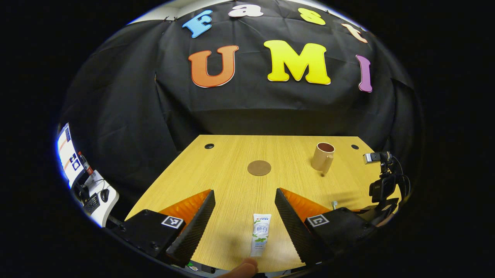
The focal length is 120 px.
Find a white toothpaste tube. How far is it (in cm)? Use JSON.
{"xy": [261, 234], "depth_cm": 19.3}
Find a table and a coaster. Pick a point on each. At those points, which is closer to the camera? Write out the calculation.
Table: pixel (232, 154), depth ≈ 49.3 cm
Coaster: pixel (259, 168), depth ≈ 40.8 cm
Depths: 40.8 < 49.3
Closer: coaster
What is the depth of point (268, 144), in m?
0.540
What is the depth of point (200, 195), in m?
0.121
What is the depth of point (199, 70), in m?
0.523
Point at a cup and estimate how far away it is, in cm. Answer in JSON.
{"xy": [323, 156], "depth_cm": 32.9}
